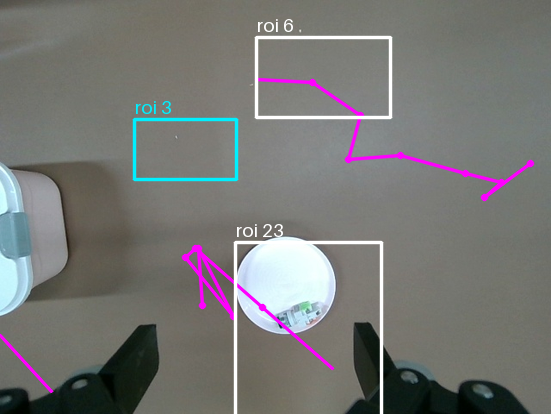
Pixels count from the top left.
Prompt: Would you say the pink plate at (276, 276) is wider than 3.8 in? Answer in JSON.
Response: {"result": true}

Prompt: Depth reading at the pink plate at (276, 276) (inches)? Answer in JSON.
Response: {"result_in": 24.6}

